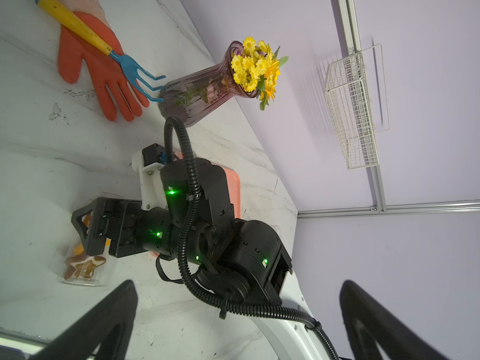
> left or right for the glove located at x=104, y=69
Should be left.
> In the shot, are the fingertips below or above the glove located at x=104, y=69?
In the shot, the fingertips are below the glove located at x=104, y=69.
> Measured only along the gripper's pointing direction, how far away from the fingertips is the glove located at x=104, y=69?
34.1 cm or so.
